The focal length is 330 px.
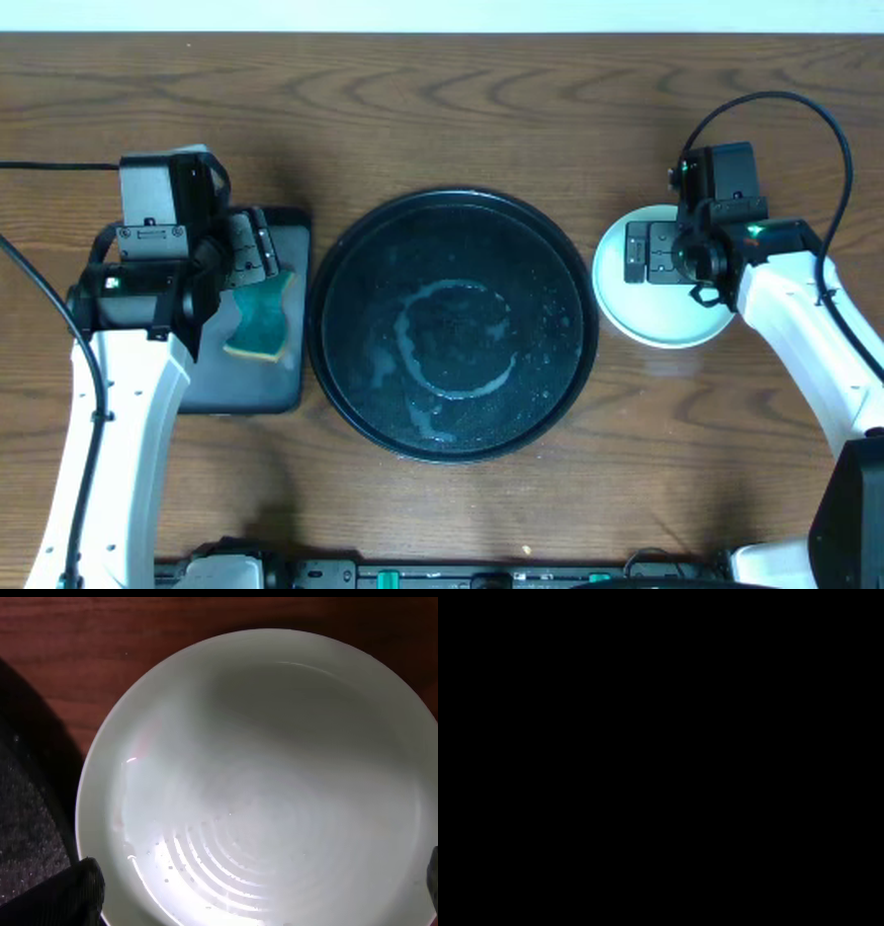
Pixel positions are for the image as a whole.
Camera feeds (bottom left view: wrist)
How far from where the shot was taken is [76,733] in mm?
195

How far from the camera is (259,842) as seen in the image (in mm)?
184

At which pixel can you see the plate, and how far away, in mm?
(269,783), 182 mm

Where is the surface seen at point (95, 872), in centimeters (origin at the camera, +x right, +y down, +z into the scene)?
(-3.5, 3.2, 9.8)

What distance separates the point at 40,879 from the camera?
19.5 centimetres

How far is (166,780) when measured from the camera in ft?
0.602

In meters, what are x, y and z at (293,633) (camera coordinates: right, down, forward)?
(0.037, -0.062, 0.156)

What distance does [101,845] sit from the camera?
177 mm

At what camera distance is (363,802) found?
17.8cm

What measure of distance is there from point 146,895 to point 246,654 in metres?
0.140

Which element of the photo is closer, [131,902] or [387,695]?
[387,695]

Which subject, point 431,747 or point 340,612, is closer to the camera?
point 431,747

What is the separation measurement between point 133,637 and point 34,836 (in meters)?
0.125

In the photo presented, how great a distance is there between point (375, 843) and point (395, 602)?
5.52 inches

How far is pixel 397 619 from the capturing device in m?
0.179

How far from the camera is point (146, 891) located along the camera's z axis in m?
0.186
